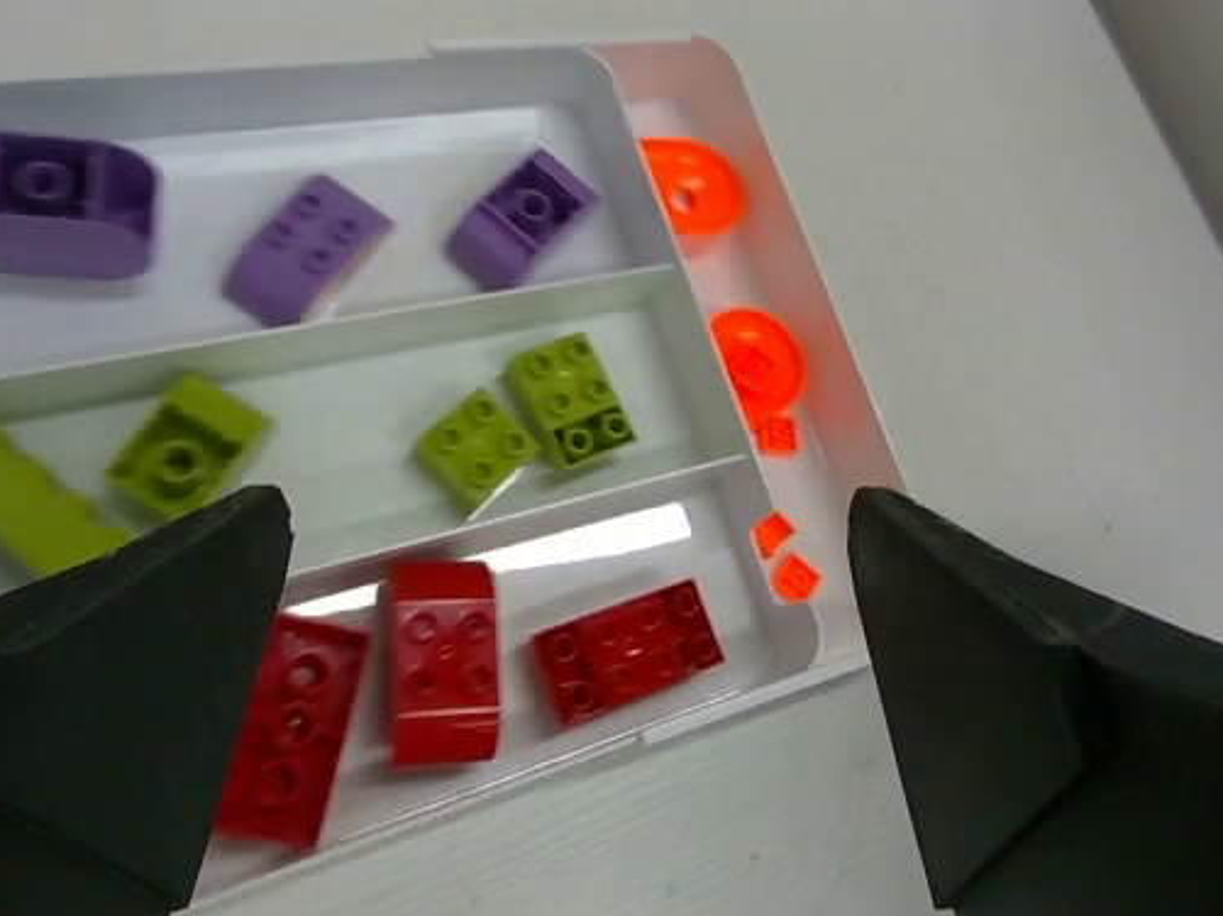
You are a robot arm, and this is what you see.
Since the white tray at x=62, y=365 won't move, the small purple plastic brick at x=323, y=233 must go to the left in the image to meet it.
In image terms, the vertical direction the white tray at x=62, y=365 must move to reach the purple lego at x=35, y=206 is up.
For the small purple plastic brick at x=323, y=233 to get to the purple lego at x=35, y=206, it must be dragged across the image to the left.
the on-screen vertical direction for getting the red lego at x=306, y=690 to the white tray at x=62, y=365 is up
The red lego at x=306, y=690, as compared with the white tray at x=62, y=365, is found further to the right in the image.
